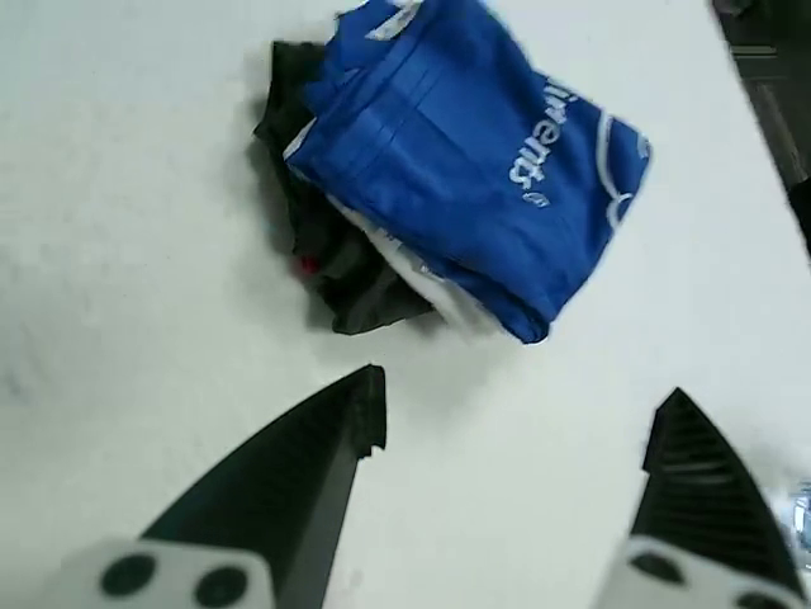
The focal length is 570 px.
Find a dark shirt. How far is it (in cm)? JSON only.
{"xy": [317, 242], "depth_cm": 30.1}
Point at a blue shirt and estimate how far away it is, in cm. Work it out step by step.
Location: (475, 165)
Opposite edges: (326, 46), (595, 268)
Span in the image = sqrt((595 - 326)^2 + (268 - 46)^2) = 349 px
Real span: about 18.1 cm
Depth = focal length * real span / span in the image = 570 * 18.1 / 349 = 29.6 cm
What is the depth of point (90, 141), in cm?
31.4
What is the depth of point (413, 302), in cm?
31.0
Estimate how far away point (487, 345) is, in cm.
34.6
